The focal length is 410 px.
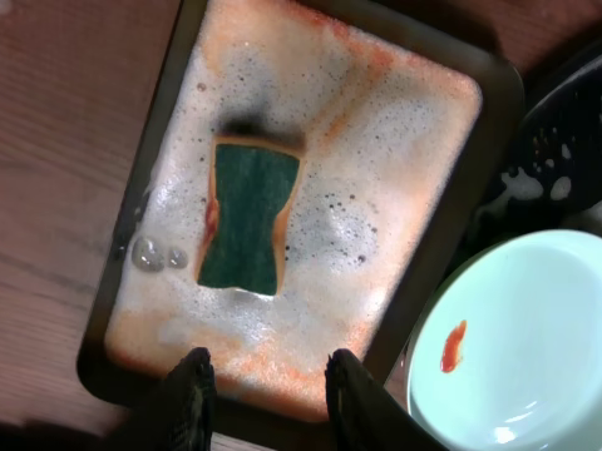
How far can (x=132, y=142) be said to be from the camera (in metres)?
0.24

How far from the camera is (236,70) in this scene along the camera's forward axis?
23.6 cm

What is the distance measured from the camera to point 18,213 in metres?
0.25

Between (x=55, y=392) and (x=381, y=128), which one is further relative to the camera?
(x=55, y=392)

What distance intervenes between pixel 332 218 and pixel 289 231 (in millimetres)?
29

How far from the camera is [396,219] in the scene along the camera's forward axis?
0.27 metres

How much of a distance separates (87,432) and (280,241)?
213 mm

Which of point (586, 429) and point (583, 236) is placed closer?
point (583, 236)

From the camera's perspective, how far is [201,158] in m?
0.25

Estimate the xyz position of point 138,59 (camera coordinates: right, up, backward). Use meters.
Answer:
(-0.096, 0.098, -0.233)

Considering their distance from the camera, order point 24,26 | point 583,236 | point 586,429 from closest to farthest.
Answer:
point 24,26 → point 583,236 → point 586,429

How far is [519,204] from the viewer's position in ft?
0.91

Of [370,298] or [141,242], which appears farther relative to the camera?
[370,298]

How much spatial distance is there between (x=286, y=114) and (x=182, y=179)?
2.98 inches

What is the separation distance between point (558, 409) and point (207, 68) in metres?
0.34

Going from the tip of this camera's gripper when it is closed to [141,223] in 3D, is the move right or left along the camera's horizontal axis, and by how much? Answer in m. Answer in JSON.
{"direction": "left", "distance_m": 0.093}

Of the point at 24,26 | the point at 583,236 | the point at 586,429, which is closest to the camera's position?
the point at 24,26

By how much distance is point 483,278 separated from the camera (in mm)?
269

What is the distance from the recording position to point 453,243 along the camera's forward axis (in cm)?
25.7

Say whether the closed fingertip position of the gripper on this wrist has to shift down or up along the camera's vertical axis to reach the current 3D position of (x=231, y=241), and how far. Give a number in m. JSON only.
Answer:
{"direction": "up", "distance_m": 0.025}

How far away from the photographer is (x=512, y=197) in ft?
0.91

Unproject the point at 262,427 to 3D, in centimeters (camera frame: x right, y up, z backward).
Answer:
(-2.8, -14.5, -28.9)

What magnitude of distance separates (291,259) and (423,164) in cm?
10.3

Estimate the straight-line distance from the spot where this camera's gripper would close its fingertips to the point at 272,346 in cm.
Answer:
19.7

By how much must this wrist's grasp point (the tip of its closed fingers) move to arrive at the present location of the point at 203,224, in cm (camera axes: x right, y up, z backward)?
(-5.4, 3.4, -16.1)

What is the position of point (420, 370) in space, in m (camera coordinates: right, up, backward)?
(0.078, -0.095, -0.273)

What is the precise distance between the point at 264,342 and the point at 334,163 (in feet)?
0.43
